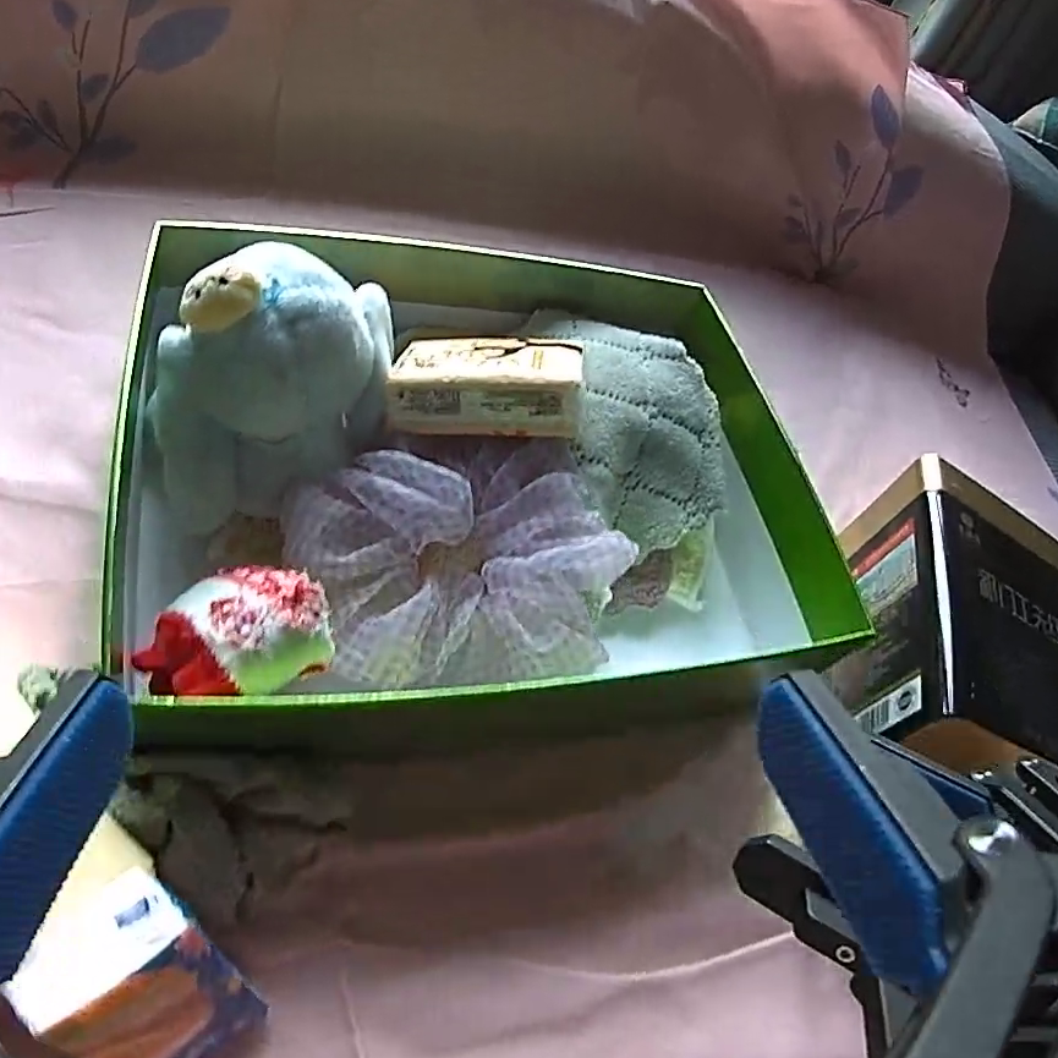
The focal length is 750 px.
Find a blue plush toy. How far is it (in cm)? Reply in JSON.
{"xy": [268, 376], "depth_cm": 23.8}
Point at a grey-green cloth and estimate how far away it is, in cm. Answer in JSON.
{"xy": [653, 431], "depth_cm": 31.2}
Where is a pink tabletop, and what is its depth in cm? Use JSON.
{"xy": [513, 1048], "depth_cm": 19.0}
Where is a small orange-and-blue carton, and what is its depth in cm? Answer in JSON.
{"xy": [140, 993], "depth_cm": 12.8}
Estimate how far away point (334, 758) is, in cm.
22.9
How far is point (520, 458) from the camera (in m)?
0.266
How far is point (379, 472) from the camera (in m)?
0.260
